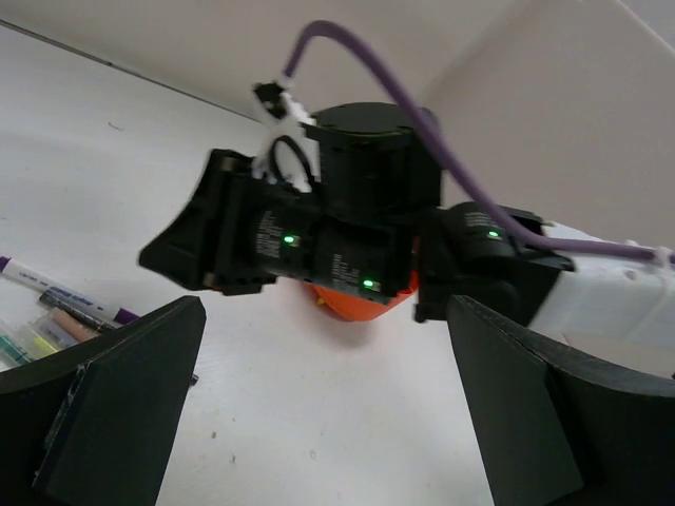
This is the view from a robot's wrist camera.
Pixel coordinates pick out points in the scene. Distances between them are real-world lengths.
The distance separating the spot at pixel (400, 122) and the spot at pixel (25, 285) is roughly 0.31 m.
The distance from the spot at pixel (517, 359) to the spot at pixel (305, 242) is 0.18 m.
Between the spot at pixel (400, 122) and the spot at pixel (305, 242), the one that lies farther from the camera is the spot at pixel (305, 242).
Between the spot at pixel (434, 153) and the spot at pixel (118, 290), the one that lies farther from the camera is the spot at pixel (118, 290).
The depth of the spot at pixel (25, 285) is 0.32 m.
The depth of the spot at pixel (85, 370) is 0.08 m.
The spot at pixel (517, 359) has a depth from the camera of 0.09 m.
